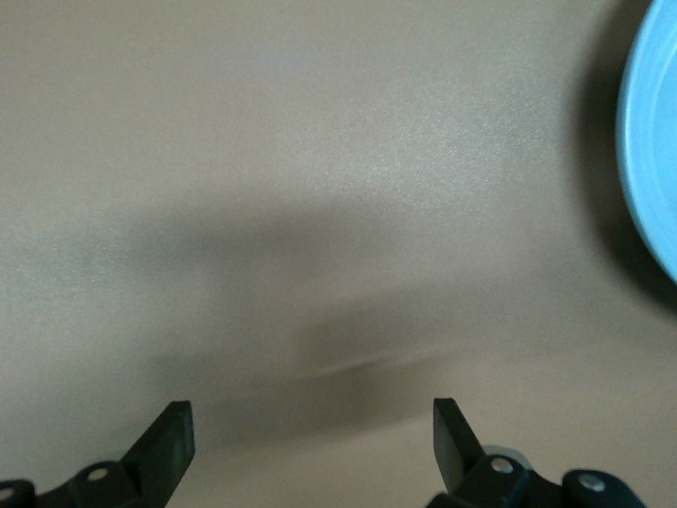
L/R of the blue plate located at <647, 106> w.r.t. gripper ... right
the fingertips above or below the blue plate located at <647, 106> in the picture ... below
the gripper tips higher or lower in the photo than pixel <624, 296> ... lower
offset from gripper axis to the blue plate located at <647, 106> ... right: 14.0 cm, up: 12.1 cm
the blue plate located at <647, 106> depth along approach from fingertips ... 2.0 cm
